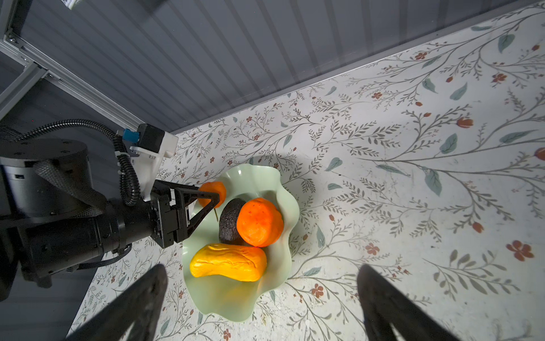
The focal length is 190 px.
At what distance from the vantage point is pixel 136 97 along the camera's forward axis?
0.664 metres

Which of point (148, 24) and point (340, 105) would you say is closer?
point (340, 105)

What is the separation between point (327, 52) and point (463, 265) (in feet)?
1.342

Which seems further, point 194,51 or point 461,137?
point 194,51

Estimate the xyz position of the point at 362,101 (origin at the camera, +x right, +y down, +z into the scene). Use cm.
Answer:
(18.5, -11.3, 35.5)

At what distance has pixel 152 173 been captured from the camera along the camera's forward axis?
0.833ft

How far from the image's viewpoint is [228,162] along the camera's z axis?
1.597 feet

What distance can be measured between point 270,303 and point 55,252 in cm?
26.1

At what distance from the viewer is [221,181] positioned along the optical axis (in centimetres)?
37.8

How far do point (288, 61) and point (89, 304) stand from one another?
81.7cm

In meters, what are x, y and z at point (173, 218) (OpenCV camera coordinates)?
(-0.116, 0.065, 0.250)

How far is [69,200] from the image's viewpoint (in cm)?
18.0

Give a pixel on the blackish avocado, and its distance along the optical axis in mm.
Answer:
[232, 221], 334 mm

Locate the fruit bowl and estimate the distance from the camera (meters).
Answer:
(250,183), 0.365 meters

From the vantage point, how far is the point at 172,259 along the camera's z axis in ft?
1.443

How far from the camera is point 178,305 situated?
375 millimetres

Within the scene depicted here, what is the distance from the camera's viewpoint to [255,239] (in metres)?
0.283

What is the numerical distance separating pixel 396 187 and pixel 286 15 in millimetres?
355

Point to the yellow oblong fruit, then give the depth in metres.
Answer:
[228, 262], 0.287 metres
